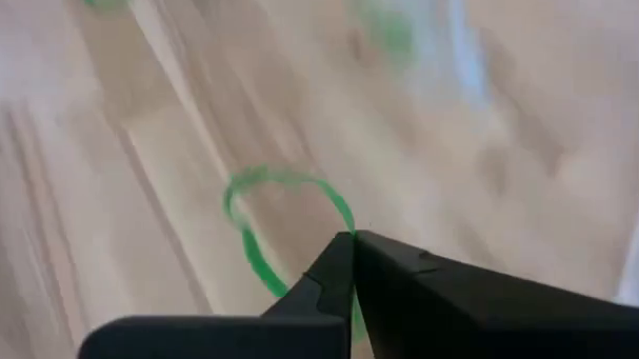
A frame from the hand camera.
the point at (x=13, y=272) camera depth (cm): 22.4
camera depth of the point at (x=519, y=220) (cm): 20.1
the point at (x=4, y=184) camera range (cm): 24.1
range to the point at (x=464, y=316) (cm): 4.6
